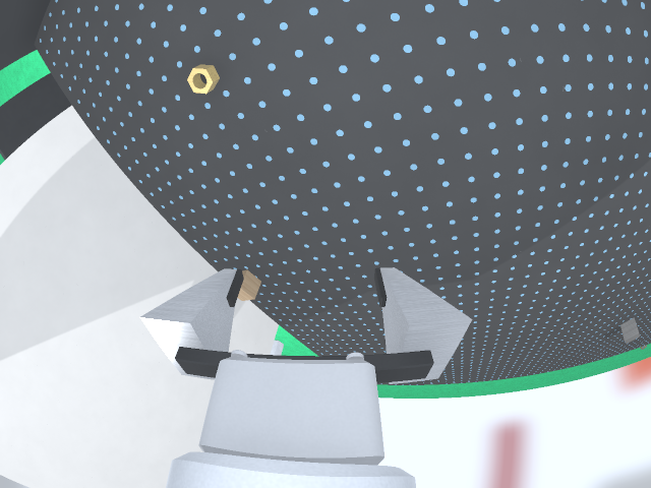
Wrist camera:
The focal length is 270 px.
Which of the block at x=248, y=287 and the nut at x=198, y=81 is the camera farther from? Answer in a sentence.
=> The more distant is the block.
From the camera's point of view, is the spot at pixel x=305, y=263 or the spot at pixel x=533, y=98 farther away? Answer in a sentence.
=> The spot at pixel x=305, y=263 is further.
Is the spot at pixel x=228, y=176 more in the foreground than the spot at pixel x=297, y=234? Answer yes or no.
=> Yes.
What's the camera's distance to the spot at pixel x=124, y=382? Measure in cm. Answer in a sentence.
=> It's 38.9 cm away.
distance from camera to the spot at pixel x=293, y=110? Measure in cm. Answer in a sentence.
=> That's 14.2 cm.
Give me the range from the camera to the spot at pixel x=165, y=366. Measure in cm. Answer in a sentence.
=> The depth is 48.7 cm.
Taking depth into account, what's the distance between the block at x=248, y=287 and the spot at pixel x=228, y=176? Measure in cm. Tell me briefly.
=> Looks like 13.5 cm.
